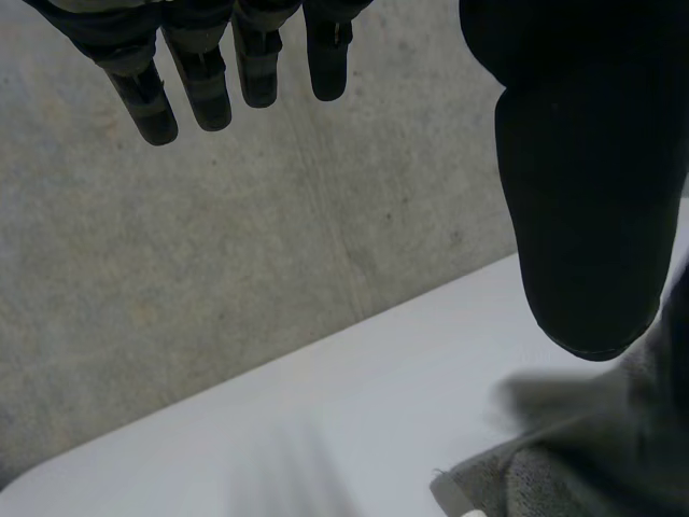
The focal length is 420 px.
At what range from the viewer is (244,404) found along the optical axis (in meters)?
0.586

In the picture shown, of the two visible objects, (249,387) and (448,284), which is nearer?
(249,387)

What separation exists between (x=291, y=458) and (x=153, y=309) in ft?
1.005

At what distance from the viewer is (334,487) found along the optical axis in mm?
404

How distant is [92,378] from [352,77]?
1.939 ft

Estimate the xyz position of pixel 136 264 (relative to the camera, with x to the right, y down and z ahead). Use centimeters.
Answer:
(-29.7, 0.3, 59.7)

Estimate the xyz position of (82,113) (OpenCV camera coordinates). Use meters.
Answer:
(-0.345, -0.195, 0.549)

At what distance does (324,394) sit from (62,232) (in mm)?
412

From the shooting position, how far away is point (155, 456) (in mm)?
532

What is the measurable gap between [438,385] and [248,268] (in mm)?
328

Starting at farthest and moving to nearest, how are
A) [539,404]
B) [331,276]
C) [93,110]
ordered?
1. [331,276]
2. [93,110]
3. [539,404]

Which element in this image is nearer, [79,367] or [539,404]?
[539,404]

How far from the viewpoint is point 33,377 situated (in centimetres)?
57.8

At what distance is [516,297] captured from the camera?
0.642 meters

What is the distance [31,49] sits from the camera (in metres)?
0.521

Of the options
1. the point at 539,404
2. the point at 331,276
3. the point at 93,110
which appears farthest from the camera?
the point at 331,276

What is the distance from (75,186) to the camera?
1.835 ft

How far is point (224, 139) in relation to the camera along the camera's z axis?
60.9cm

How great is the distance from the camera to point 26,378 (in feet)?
1.888

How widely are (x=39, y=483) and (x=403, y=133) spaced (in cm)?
72.1

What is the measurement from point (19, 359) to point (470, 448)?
0.589m

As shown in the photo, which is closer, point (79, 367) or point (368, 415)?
point (368, 415)

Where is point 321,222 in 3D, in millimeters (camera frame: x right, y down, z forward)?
(-39, -63, 674)
